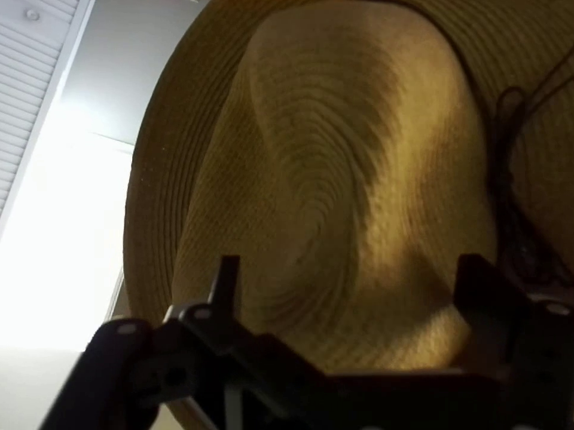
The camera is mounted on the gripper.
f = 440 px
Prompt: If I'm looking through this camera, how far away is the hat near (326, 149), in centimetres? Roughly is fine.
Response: About 16 cm

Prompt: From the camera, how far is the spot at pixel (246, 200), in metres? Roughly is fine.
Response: About 0.18 m

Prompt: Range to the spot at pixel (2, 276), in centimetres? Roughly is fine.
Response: About 177 cm

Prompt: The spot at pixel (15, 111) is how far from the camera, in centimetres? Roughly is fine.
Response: About 158 cm

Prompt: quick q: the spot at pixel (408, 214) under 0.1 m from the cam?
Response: Nope

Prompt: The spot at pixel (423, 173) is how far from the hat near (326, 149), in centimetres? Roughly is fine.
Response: About 4 cm

